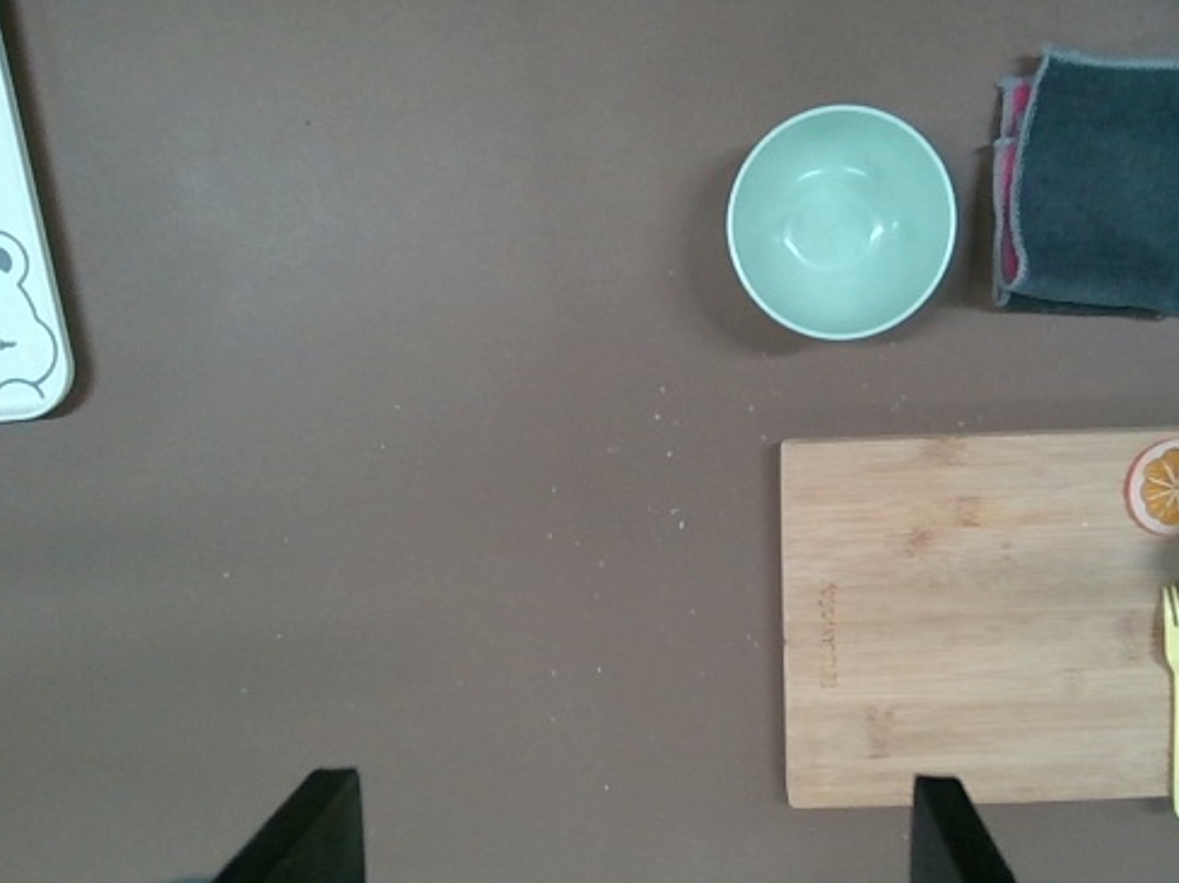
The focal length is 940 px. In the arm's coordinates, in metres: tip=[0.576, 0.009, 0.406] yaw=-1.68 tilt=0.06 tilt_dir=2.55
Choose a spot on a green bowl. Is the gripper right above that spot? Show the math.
Green bowl: at (842, 213)
Where the gripper would land: (700, 444)
Offset right in the picture ~ 0.082 m
Offset up in the picture ~ 0.134 m
Picture right, in the arm's axes = (cos(yaw), sin(yaw)) = (cos(-1.68), sin(-1.68)) = (-0.109, -0.994)
Picture up, in the arm's axes = (-sin(yaw), cos(yaw)) = (0.994, -0.109)
Move = offset right * picture right + offset up * picture up = 0.082 * (-0.109, -0.994) + 0.134 * (0.994, -0.109) = (0.124, -0.096) m
New position = tip + move = (0.576, 0.009) + (0.124, -0.096) = (0.700, -0.087) m
Length of the move = sqrt(0.124**2 + (-0.096)**2) = 0.157 m
Lined up (within 0.02 m)? 0.157 >= 0.02, so no
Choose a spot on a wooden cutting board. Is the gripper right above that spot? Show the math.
Wooden cutting board: at (972, 580)
Where the gripper would land: (700, 444)
Offset right in the picture ~ 0.164 m
Offset up in the picture ~ -0.083 m
Picture right, in the arm's axes = (cos(yaw), sin(yaw)) = (cos(-1.68), sin(-1.68)) = (-0.109, -0.994)
Picture up, in the arm's axes = (-sin(yaw), cos(yaw)) = (0.994, -0.109)
Move = offset right * picture right + offset up * picture up = 0.164 * (-0.109, -0.994) + (-0.083) * (0.994, -0.109) = (-0.100, -0.154) m
New position = tip + move = (0.576, 0.009) + (-0.100, -0.154) = (0.476, -0.145) m
Length of the move = sqrt((-0.100)**2 + (-0.154)**2) = 0.184 m
Lined up (within 0.02 m)? 0.184 >= 0.02, so no
